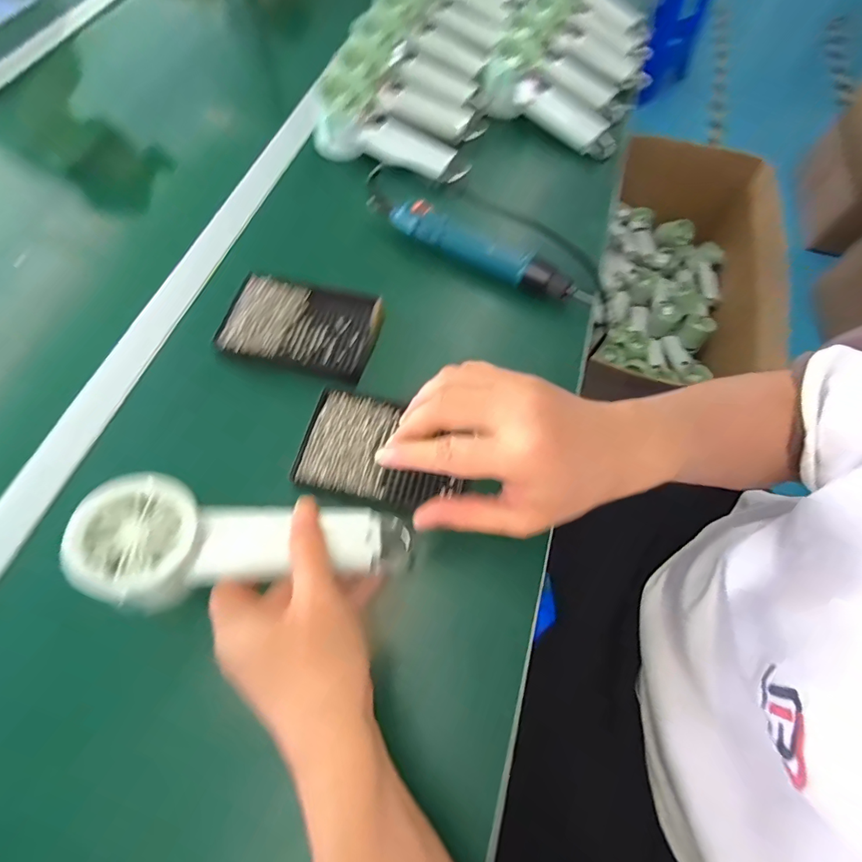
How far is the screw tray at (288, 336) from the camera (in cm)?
42.1
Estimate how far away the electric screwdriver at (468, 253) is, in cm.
45.7
